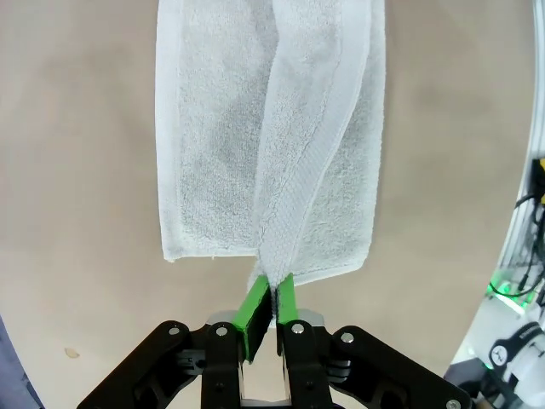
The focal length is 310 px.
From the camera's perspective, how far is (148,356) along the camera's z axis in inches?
3.54

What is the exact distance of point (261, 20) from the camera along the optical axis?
20.0 cm

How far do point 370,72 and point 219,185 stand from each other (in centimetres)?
15.0

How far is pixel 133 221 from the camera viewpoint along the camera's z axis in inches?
9.37

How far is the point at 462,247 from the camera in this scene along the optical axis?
0.287 metres

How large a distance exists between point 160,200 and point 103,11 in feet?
0.536

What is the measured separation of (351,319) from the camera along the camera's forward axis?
0.973 ft

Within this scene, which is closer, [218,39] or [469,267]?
[218,39]

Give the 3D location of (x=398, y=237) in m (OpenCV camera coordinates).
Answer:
(0.117, 0.025, 0.271)

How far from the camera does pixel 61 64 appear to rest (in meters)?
0.188

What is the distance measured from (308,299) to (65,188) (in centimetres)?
24.1

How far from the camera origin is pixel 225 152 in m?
0.230

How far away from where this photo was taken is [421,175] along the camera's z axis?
25.5cm

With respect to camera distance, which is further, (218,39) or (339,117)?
(218,39)

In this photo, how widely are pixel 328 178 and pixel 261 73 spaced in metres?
0.095

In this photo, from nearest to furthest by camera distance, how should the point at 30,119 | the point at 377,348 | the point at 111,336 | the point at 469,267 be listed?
the point at 377,348, the point at 30,119, the point at 111,336, the point at 469,267

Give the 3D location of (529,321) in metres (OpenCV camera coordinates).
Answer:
(0.467, 0.203, 0.393)

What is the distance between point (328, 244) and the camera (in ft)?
0.843

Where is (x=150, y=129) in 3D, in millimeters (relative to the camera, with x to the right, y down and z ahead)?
(-92, -61, 217)

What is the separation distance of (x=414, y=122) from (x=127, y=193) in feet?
0.807

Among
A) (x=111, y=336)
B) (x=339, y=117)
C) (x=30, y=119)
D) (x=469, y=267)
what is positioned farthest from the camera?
(x=469, y=267)

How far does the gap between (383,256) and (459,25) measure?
233 millimetres

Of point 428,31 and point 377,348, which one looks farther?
point 428,31
